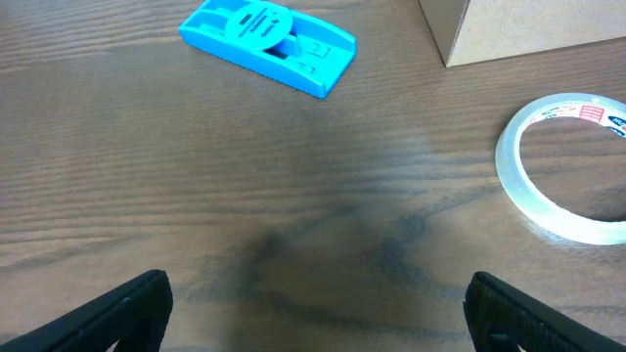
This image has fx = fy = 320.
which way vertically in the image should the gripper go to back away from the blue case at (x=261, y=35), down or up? Down
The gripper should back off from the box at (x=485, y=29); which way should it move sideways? Left
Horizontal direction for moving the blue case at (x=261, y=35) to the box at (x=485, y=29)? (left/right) Right
